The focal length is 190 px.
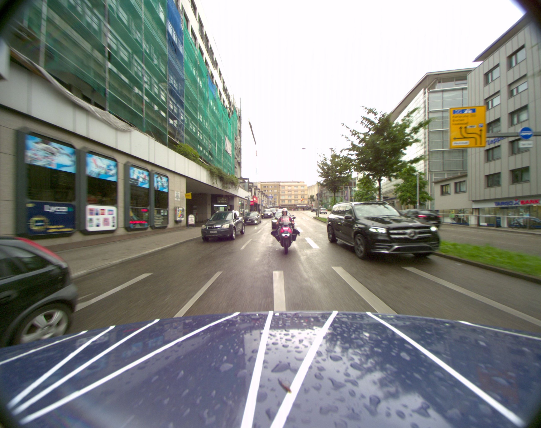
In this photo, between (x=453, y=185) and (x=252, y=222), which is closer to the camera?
(x=252, y=222)

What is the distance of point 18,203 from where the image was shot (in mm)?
6277

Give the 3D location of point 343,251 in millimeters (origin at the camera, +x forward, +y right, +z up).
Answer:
(7653, 2877, -1410)

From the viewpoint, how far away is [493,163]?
22.0 m

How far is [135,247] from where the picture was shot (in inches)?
361

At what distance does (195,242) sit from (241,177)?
102 ft

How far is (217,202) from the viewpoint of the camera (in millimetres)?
28971

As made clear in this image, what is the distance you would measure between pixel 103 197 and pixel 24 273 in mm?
9995

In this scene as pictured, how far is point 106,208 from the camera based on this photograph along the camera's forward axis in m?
9.20

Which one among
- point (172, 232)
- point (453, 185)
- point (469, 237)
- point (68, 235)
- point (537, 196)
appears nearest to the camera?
point (68, 235)

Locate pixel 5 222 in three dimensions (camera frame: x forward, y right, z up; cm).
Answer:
(609, -853, -21)

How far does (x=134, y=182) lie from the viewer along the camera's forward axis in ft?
35.7

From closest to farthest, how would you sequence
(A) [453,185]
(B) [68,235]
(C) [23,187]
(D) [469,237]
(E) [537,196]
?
(C) [23,187] < (B) [68,235] < (D) [469,237] < (E) [537,196] < (A) [453,185]

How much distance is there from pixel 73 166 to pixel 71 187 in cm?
92

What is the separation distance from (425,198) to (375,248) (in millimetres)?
25780

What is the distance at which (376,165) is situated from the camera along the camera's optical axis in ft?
31.4

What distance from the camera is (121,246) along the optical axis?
30.1 feet

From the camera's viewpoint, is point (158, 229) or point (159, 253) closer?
point (159, 253)

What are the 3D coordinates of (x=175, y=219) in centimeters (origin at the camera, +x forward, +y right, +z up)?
(1465, -743, -24)

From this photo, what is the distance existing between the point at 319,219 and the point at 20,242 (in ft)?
75.5

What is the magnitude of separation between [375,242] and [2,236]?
11.4 meters

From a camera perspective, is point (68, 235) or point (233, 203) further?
point (233, 203)

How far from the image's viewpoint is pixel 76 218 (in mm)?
8035
